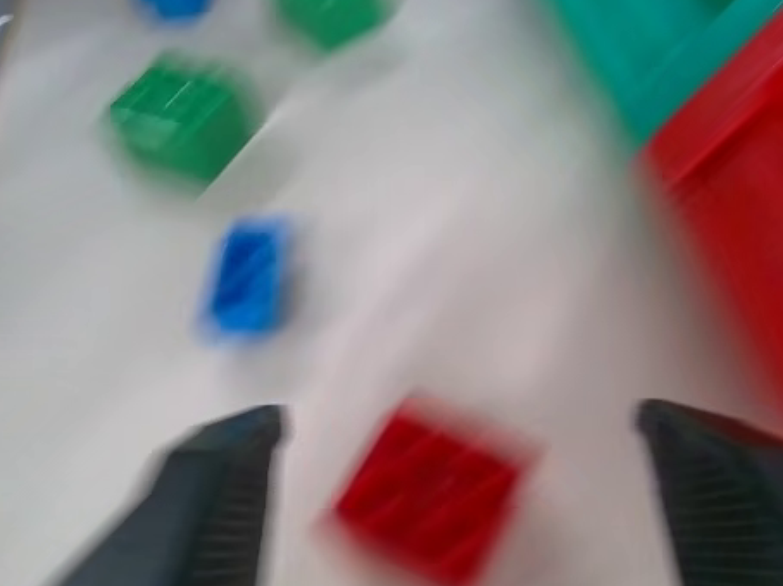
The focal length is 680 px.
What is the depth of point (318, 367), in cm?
18.0
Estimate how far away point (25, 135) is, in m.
0.239
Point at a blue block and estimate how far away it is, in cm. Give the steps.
Location: (247, 302)
Edges: (215, 274), (287, 276)
Apparent span = sqrt((287 - 215)^2 + (276 - 274)^2) = 72 px
Physical span: about 1.9 cm
Depth = focal length * physical span / apparent span = 680 * 1.9 / 72 = 17.9 cm
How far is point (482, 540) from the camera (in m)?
0.134
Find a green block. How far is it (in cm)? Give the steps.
Location: (190, 112)
Edges: (144, 162), (226, 69)
Apparent span = sqrt((226 - 144)^2 + (162 - 69)^2) = 124 px
Physical span: about 3.9 cm
Depth = focal length * physical span / apparent span = 680 * 3.9 / 124 = 21.4 cm
